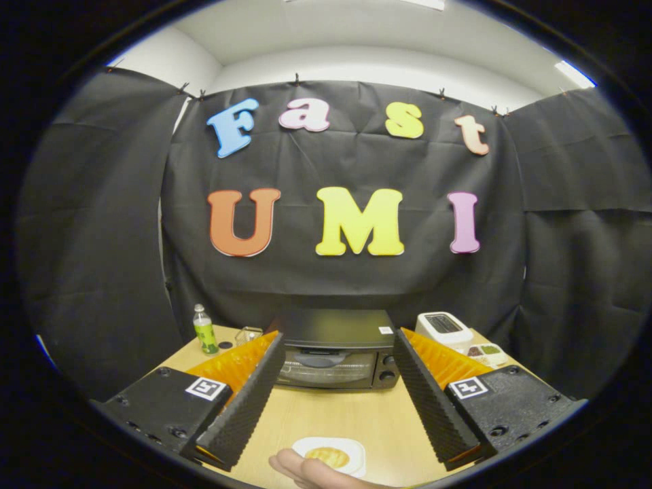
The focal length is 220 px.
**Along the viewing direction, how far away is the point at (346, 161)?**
About 90.4 cm

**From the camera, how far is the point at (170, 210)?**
About 84.3 cm

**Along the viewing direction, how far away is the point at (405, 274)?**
About 83.9 cm

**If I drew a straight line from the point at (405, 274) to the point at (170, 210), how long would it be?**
About 108.8 cm

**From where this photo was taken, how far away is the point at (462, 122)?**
About 87.1 cm

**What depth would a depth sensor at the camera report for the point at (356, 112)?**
About 90.7 cm

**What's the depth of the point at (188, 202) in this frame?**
About 86.0 cm

